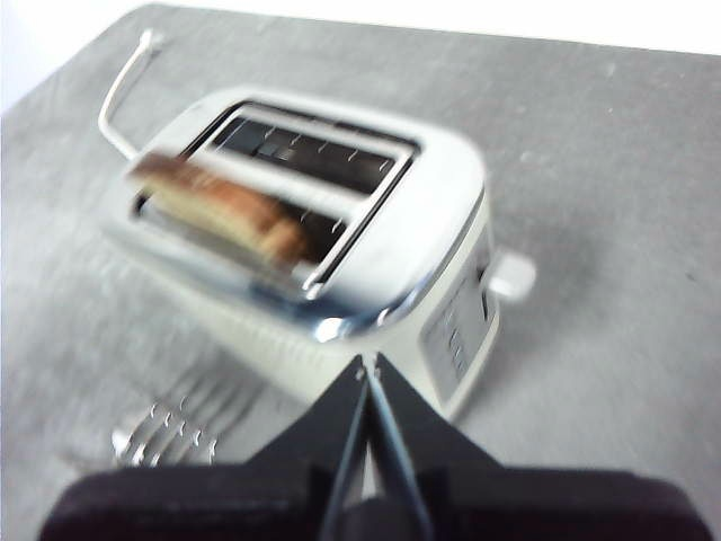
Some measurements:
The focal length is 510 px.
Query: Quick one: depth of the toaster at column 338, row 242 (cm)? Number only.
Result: 26.9
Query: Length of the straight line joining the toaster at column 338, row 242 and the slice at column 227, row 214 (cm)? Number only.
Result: 6.1
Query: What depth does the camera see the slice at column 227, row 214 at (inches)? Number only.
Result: 10.6
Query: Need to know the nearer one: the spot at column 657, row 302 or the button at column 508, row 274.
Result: button at column 508, row 274
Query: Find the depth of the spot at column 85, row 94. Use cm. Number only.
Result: 81.3
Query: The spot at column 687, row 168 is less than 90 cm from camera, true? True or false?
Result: true
